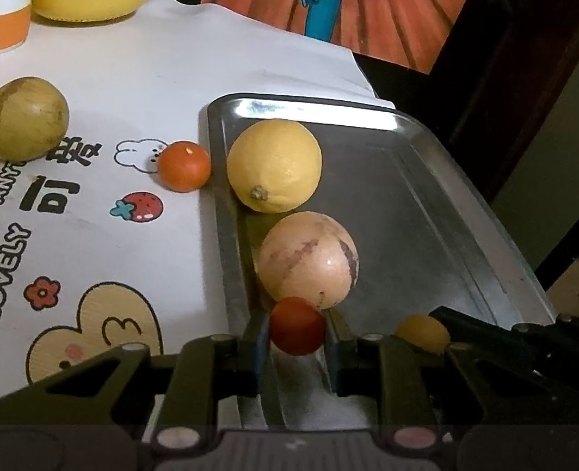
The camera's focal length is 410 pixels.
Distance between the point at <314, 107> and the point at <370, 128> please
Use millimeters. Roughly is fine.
58 millimeters
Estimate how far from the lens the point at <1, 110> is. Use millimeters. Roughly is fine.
182 millimeters
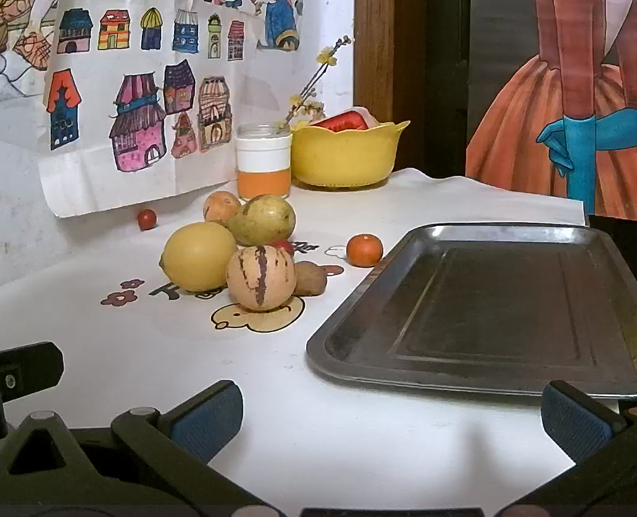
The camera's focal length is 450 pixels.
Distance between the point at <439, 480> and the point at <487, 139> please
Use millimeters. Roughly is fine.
916 millimeters
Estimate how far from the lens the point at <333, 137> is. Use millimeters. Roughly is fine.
645 millimeters
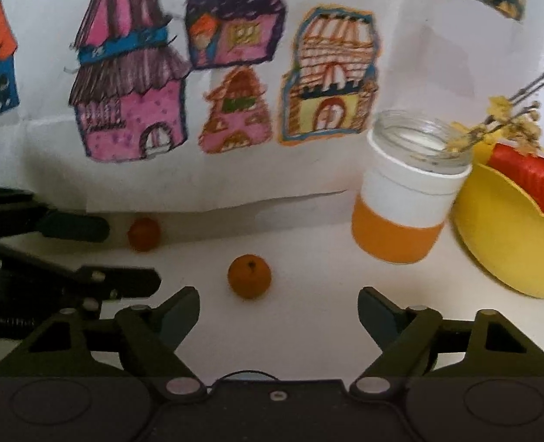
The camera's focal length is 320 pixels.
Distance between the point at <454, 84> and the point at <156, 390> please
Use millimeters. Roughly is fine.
318 millimeters
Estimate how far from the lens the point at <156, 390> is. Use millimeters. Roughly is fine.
54 millimeters
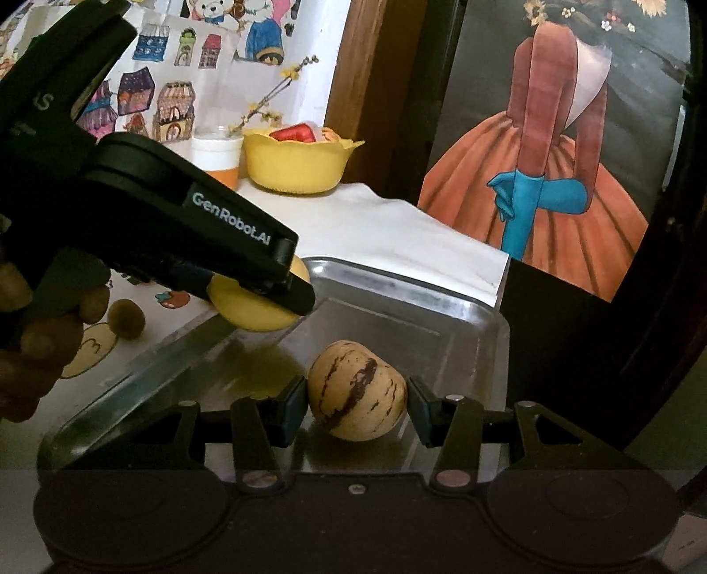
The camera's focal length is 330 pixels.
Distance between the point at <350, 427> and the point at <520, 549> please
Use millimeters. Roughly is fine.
88 millimeters
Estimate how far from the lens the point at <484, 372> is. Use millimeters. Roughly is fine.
209 millimeters
